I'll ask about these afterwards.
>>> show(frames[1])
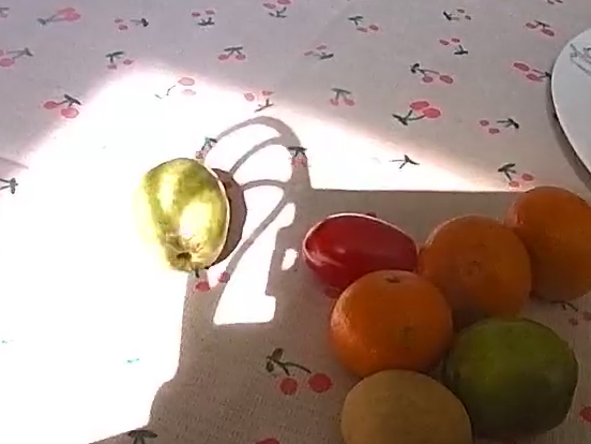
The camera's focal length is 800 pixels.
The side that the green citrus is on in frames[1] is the right.
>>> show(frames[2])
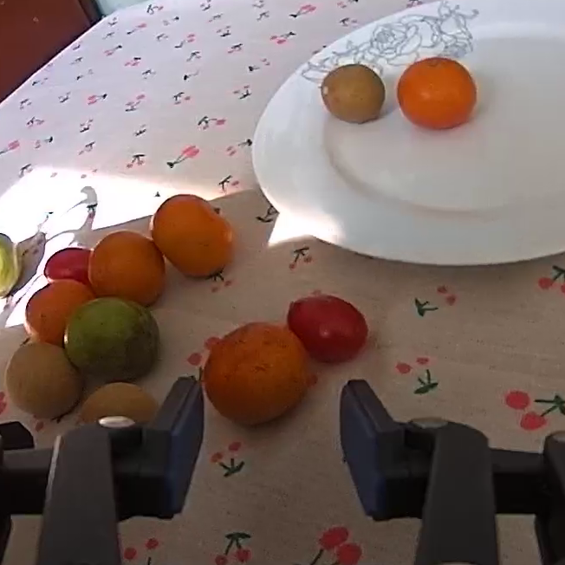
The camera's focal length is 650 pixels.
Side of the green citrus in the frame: left.
